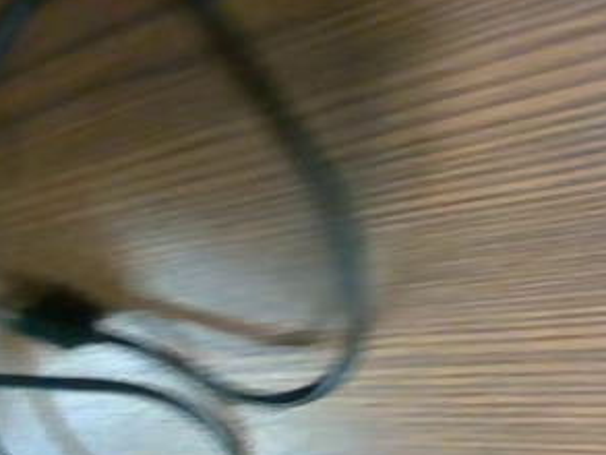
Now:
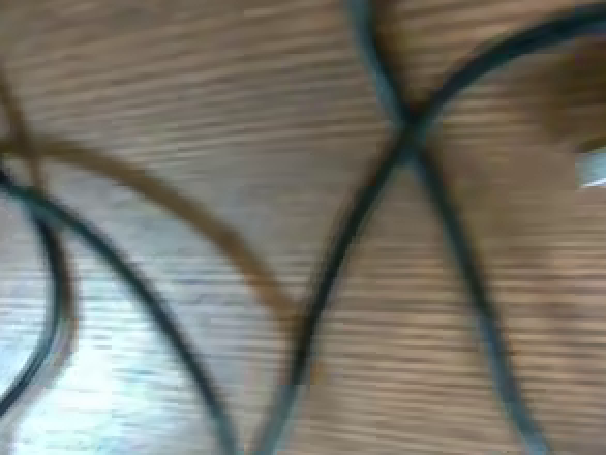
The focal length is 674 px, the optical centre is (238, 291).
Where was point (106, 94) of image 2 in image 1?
out of view
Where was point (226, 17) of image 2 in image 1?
out of view
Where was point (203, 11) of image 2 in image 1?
out of view
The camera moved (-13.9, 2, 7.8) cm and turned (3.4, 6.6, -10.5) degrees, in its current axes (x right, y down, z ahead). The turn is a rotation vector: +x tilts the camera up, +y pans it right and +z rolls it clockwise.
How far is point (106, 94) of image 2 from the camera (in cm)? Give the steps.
Same point in image 1: out of view, so can't triangulate
Estimated depth ~ 13.4 cm
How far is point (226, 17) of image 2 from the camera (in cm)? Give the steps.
Same point in image 1: out of view, so can't triangulate
Estimated depth ~ 11.7 cm
